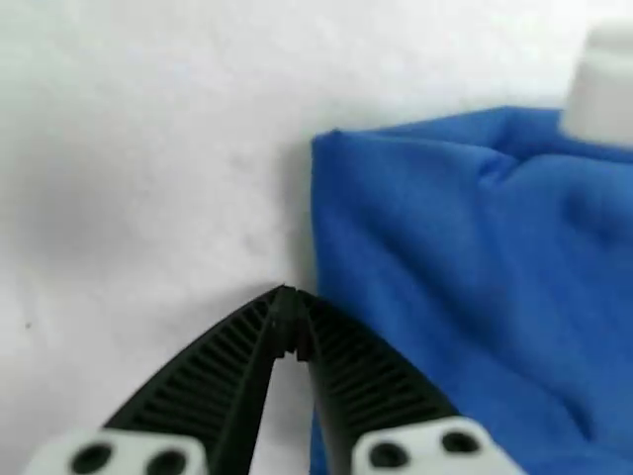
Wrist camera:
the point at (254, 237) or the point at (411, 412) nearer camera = The point at (411, 412)
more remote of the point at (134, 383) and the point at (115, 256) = The point at (134, 383)
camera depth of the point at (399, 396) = 8.7 cm
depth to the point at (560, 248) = 12.1 cm
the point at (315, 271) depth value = 13.1 cm
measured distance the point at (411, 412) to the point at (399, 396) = 0.4 cm
